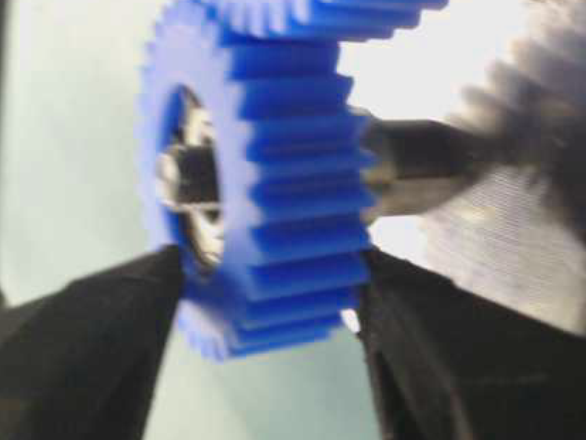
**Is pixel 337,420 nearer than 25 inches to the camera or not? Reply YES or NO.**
YES

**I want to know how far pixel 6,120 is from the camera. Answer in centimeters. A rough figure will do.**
About 54 centimeters.

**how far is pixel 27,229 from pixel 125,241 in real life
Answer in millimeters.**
Around 154 millimeters.

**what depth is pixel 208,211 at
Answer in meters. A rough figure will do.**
0.17 meters or so.

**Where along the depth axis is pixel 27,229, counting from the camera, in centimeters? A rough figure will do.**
It's 52 centimeters away.

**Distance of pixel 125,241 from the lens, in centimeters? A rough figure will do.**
It's about 39 centimeters away.

